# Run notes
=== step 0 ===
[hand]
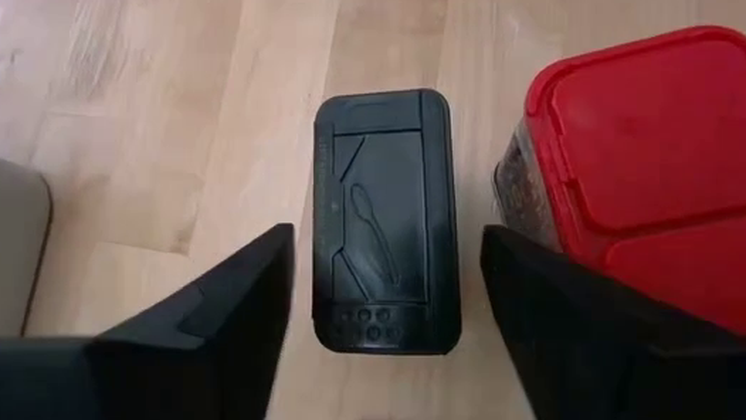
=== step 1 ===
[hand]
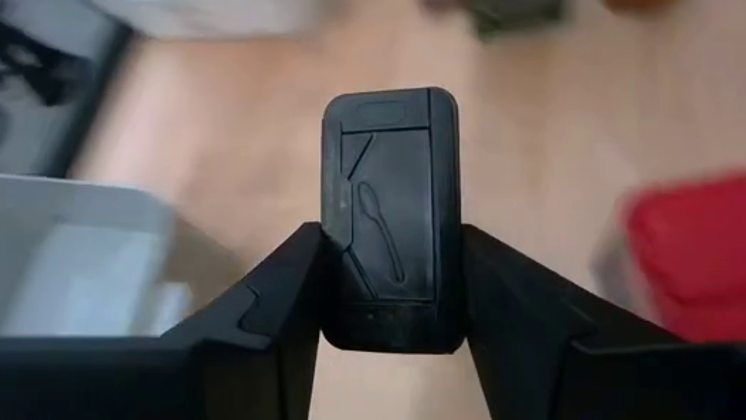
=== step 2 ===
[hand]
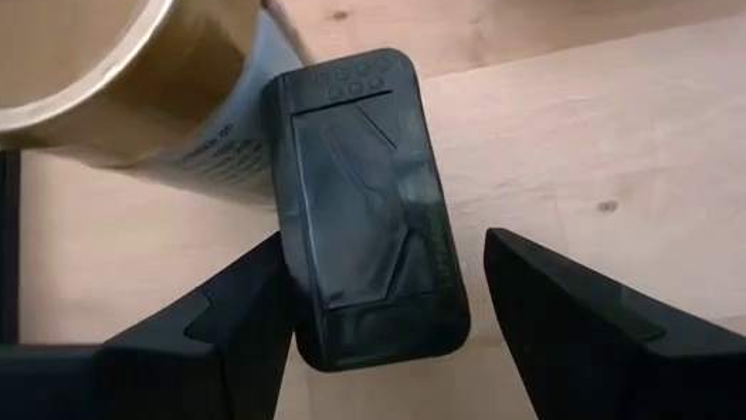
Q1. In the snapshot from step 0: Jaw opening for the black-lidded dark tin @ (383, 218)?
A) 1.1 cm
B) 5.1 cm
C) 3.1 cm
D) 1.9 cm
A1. C

